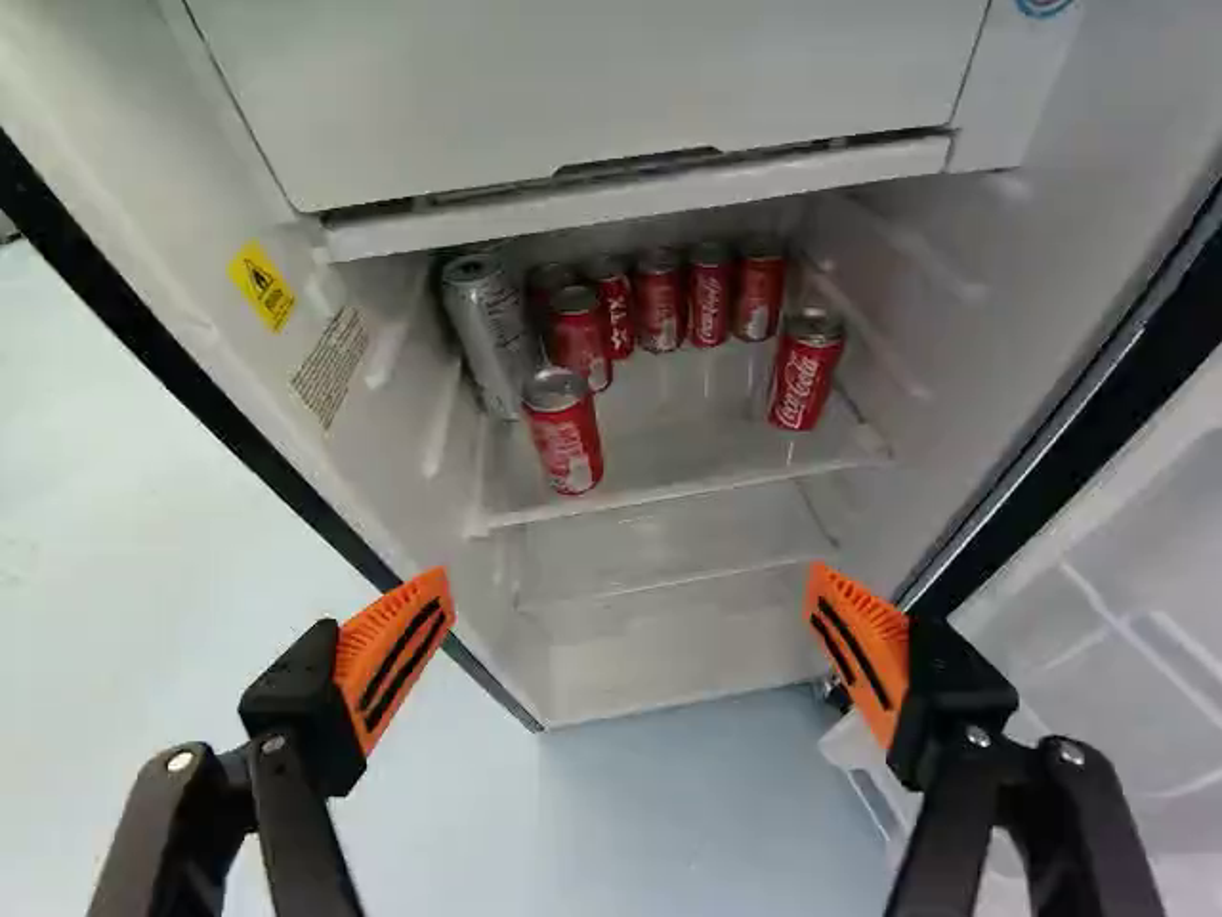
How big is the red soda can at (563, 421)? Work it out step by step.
Actual size ≈ 11.4 cm
Edge pixels: (545, 367), (587, 490)
Size in the image = sqrt((587 - 545)^2 + (490 - 367)^2) = 130 px
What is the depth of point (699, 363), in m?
0.611
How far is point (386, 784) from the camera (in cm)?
61.2
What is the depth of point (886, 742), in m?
0.124
